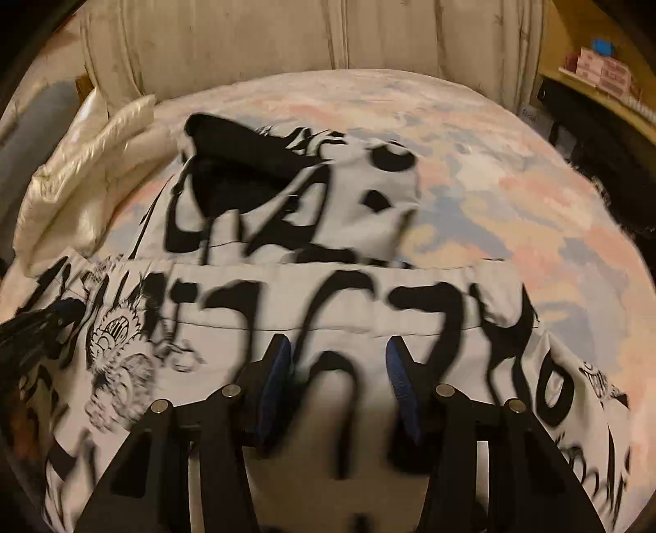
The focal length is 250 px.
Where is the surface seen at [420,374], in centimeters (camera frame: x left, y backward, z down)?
(-3.4, -8.8, 3.5)

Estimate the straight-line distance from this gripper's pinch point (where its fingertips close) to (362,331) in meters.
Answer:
0.027

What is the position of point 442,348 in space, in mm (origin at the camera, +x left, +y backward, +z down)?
(-67, -140, 41)

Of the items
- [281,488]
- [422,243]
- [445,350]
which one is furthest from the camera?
[422,243]

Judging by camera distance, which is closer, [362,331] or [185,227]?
[362,331]

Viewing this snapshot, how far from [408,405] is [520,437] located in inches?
1.68

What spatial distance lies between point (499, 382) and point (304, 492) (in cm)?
13.0

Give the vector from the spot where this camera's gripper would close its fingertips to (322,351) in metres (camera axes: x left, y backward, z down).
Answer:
(0.007, -0.014, 0.004)

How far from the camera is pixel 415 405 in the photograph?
74 mm

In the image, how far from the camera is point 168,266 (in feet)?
0.620

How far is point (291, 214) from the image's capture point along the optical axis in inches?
8.34

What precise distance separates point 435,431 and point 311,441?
7.6 cm

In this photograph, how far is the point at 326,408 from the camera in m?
0.124

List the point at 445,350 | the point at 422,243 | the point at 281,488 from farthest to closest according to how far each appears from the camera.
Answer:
1. the point at 422,243
2. the point at 445,350
3. the point at 281,488

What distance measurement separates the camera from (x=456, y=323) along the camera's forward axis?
0.488 feet

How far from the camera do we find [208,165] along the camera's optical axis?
24.7 cm

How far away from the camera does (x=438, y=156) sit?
27.8 cm

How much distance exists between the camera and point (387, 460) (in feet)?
0.345

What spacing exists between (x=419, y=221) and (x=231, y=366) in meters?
0.188

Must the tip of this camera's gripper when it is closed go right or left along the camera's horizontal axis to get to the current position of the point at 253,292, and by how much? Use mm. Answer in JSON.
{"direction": "left", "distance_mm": 56}

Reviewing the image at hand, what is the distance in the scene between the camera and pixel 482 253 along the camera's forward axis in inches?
7.39

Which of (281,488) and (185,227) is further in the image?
(185,227)

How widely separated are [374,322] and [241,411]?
10.1 centimetres

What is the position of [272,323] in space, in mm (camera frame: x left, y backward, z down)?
(38, -156, 26)

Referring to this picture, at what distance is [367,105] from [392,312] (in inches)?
16.35

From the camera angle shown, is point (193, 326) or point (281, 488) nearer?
point (281, 488)

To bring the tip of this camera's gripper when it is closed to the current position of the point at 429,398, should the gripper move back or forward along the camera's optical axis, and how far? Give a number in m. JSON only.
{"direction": "back", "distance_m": 0.054}
